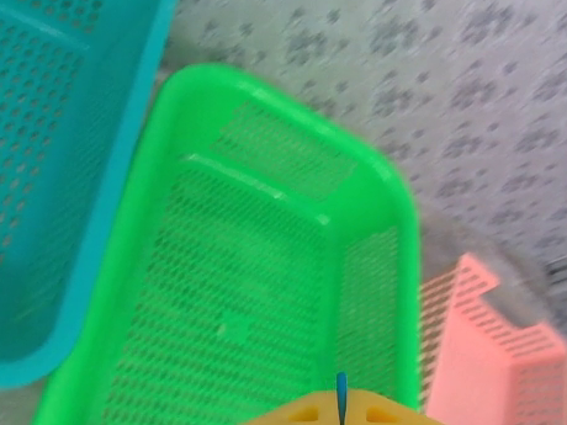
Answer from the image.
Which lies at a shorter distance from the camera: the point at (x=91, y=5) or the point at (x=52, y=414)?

point at (x=52, y=414)

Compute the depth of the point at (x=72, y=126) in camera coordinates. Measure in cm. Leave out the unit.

43.1

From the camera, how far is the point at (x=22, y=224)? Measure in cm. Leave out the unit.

37.8

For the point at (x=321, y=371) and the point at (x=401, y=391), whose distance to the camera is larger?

point at (x=321, y=371)

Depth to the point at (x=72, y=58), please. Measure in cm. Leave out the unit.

45.8

